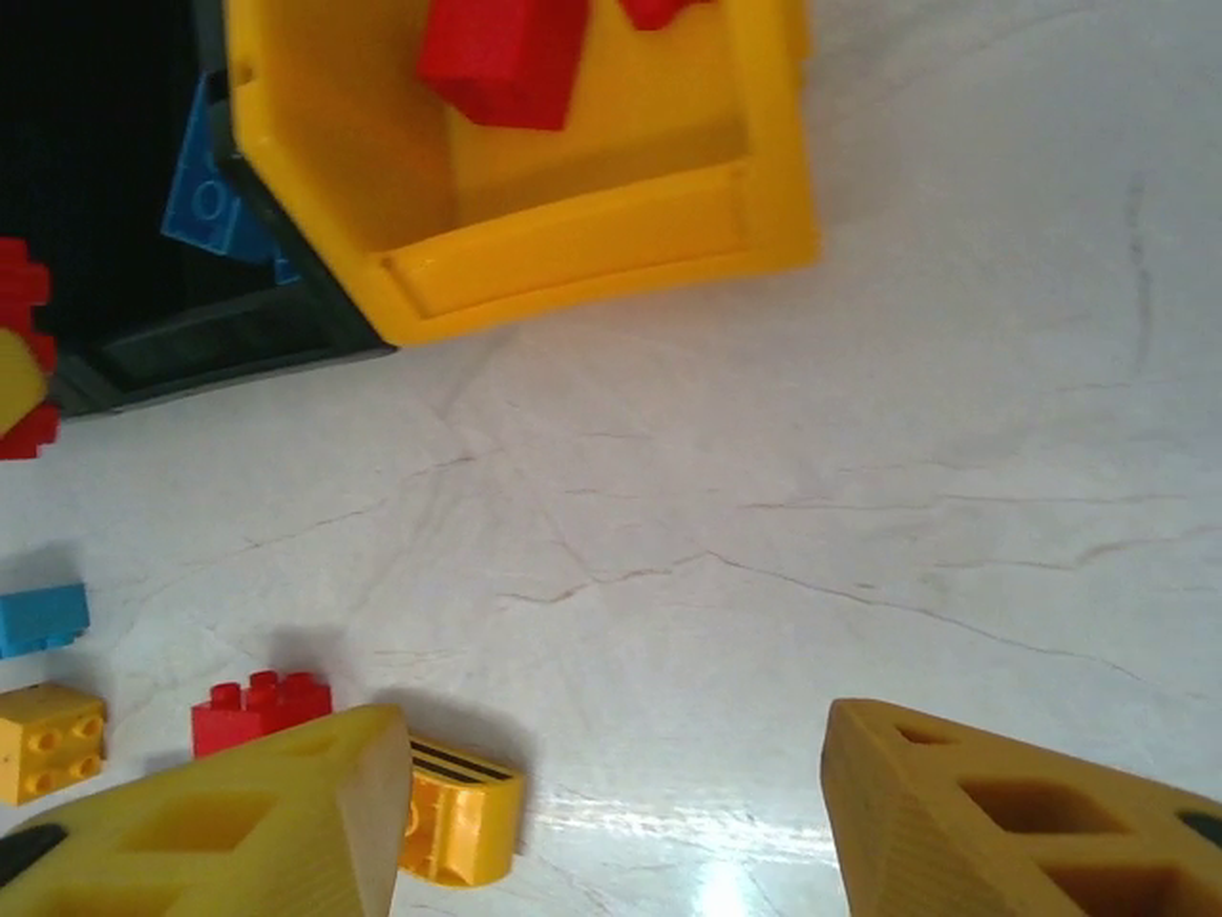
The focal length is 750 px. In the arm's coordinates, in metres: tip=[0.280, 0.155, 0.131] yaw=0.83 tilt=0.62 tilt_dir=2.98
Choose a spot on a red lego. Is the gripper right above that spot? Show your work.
Red lego: at (260, 711)
Where the gripper would land: (772, 608)
Error right in the picture ≈ -0.155 m
Error up in the picture ≈ -0.036 m
Picture right, in the arm's axes = (cos(yaw), sin(yaw)) = (cos(0.83), sin(0.83)) = (0.675, 0.738)
Picture up, in the arm's axes = (-sin(yaw), cos(yaw)) = (-0.738, 0.675)
Move = error right × picture right + error up × picture up = -0.155 × (0.675, 0.738) + (-0.036) × (-0.738, 0.675) = (-0.078, -0.139) m
Goal = tip + move = (0.280, 0.155) + (-0.078, -0.139) = (0.202, 0.016) m
Distance to move = √((-0.078)² + (-0.139)²) = 0.159 m
Lined up (within 0.02 m)? 0.159 ≥ 0.02, so no
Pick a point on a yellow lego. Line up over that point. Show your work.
Yellow lego: at (453, 818)
Where the gripper would land: (772, 608)
Error right in the picture ≈ -0.090 m
Error up in the picture ≈ -0.063 m
Picture right, in the arm's axes = (cos(yaw), sin(yaw)) = (cos(0.83), sin(0.83)) = (0.675, 0.738)
Picture up, in the arm's axes = (-sin(yaw), cos(yaw)) = (-0.738, 0.675)
Move = error right × picture right + error up × picture up = -0.090 × (0.675, 0.738) + (-0.063) × (-0.738, 0.675) = (-0.014, -0.109) m
Goal = tip + move = (0.280, 0.155) + (-0.014, -0.109) = (0.266, 0.046) m
Distance to move = √((-0.014)² + (-0.109)²) = 0.110 m
Already lined up (within 0.02 m)? 0.110 ≥ 0.02, so no
